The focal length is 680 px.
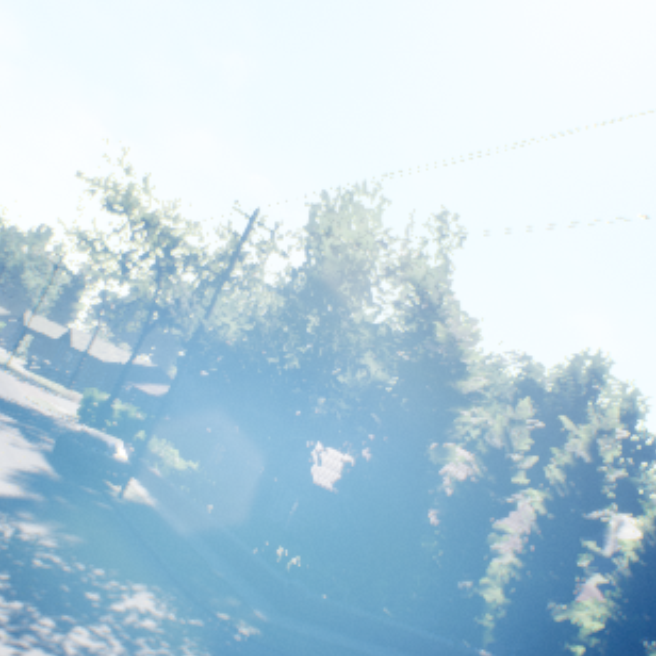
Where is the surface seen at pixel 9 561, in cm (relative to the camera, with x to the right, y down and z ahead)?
(-629, 465, 1295)

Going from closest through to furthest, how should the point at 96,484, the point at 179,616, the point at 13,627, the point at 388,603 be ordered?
the point at 13,627, the point at 179,616, the point at 388,603, the point at 96,484

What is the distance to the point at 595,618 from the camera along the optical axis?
2916 centimetres

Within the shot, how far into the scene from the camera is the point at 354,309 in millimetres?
30301

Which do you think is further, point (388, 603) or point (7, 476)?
point (388, 603)

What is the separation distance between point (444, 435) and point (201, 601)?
9847mm

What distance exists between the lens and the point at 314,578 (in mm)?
20274

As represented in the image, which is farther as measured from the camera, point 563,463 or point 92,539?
point 563,463

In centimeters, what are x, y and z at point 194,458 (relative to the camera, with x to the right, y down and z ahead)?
(-1005, 1005, 5025)

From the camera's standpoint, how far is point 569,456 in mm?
26650

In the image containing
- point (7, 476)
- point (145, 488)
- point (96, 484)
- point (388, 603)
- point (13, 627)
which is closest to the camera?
point (13, 627)

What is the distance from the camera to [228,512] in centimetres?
2493

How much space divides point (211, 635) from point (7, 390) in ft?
115

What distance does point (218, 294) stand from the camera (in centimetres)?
2574

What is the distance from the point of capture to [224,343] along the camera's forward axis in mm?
25782

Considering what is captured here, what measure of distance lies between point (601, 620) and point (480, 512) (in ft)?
34.2

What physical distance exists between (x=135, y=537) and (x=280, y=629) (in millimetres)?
5638

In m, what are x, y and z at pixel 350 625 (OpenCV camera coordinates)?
(0.63, 8.85, 19.79)

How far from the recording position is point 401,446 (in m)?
22.2

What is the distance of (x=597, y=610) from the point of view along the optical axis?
29.9 m

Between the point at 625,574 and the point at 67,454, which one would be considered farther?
the point at 625,574

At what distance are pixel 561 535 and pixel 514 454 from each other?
3.84 metres

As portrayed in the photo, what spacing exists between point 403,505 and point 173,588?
8.18 metres
